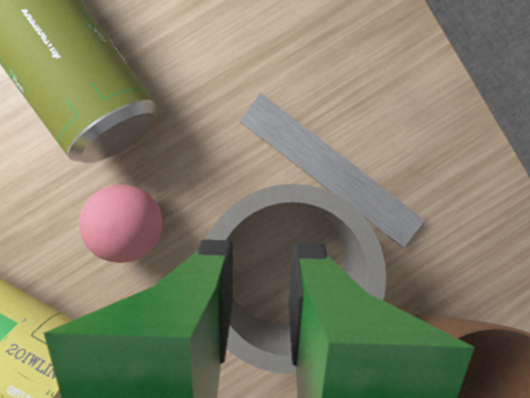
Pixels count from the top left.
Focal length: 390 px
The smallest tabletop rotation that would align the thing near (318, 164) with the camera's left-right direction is 37°.
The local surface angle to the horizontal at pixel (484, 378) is 77°.
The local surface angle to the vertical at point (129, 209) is 53°.
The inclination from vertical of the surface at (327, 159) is 90°.
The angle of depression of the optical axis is 88°.
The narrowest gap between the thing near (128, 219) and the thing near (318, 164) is 0.068m.
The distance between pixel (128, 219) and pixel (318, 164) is 0.113m.
